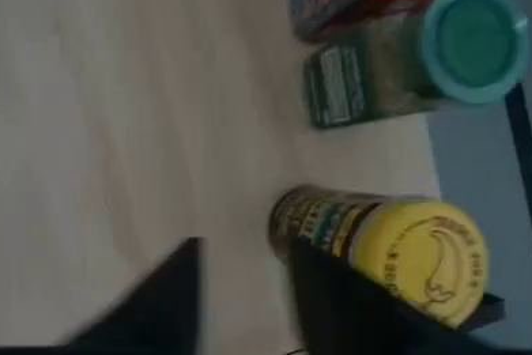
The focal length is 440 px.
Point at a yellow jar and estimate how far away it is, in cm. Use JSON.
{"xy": [391, 250], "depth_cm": 15.5}
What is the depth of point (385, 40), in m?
0.170
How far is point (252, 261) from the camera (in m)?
0.250
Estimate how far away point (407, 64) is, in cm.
16.2
